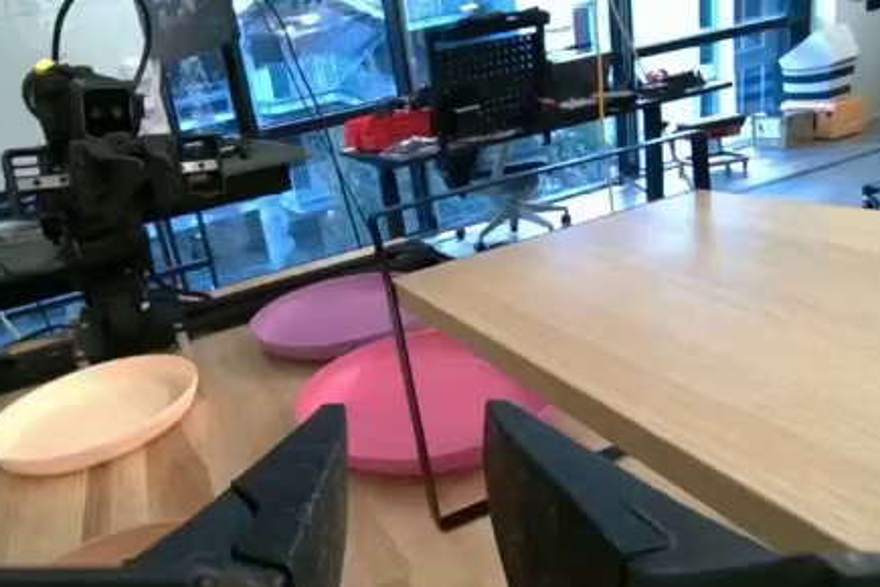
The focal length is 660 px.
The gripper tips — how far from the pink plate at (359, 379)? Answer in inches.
17.6 inches, roughly.
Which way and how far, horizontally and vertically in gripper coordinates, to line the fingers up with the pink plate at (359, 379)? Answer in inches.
Shift 0.4 inches left and 7.4 inches down.
